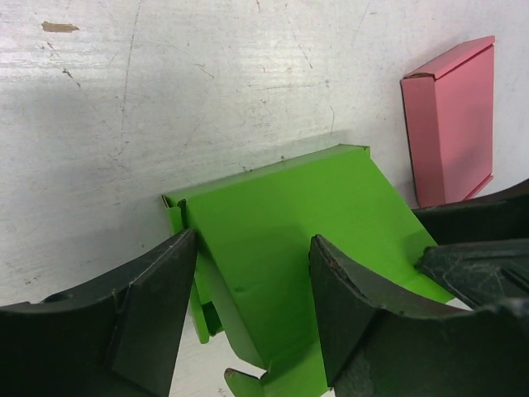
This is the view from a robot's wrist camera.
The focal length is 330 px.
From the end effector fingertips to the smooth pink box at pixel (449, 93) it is 195 mm.
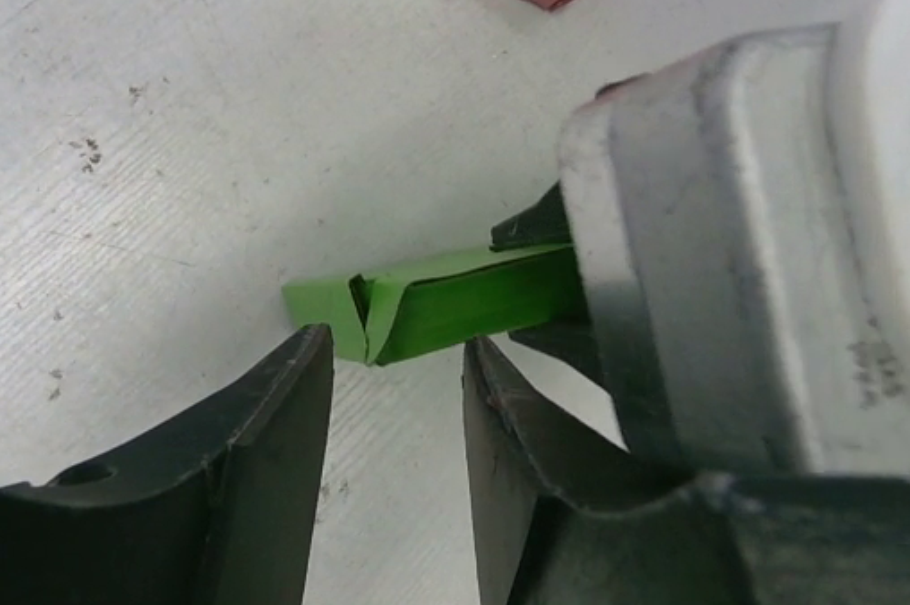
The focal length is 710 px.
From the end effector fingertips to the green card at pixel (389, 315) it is 26 mm.
